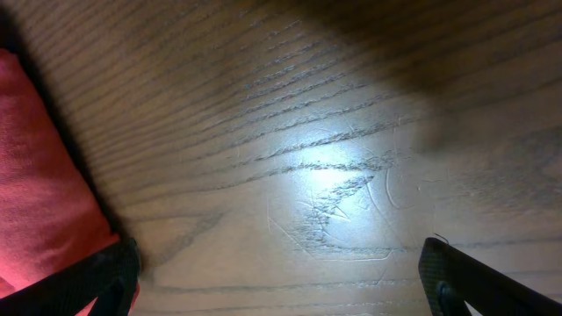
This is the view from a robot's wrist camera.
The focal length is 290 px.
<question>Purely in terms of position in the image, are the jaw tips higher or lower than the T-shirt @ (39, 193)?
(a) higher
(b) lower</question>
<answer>(b)</answer>
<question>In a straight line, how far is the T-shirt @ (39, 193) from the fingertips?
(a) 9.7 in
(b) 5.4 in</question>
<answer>(b)</answer>
